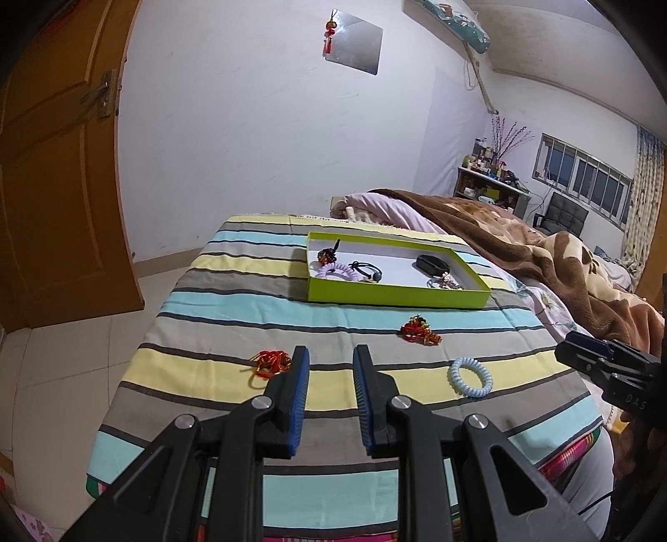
between pixel (309, 205) and pixel (460, 211) which is further from camera
Answer: Pixel (309, 205).
Of pixel (231, 111) and pixel (351, 410), which is a longer way from the camera?
Answer: Pixel (231, 111).
pixel (389, 351) further than 0.41 m from cam
Write 1 for yes and 0 for no.
Answer: 0
Estimate the distance that separates pixel (309, 205) and pixel (351, 410).
Answer: Approx. 1.468 m.
what is distance of pixel (509, 197) to the camera
Answer: Approx. 1.977 m.
What's the 3D distance pixel (494, 168) to pixel (389, 351)?
Answer: Approx. 2.826 m.
What's the spatial distance between pixel (460, 211) and pixel (231, 111)?
Answer: Approx. 1.160 m.
